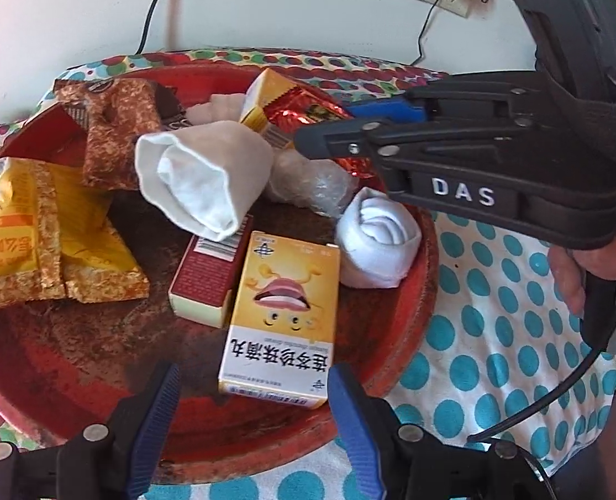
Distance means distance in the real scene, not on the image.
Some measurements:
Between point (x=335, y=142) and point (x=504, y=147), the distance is 79 millimeters.
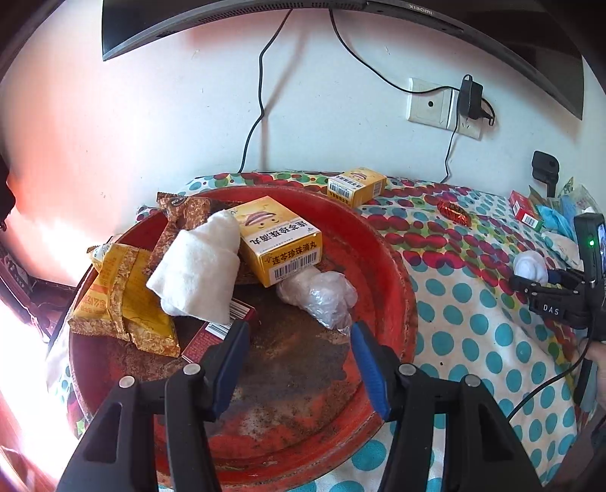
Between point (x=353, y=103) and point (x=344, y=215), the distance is 233 millimeters.
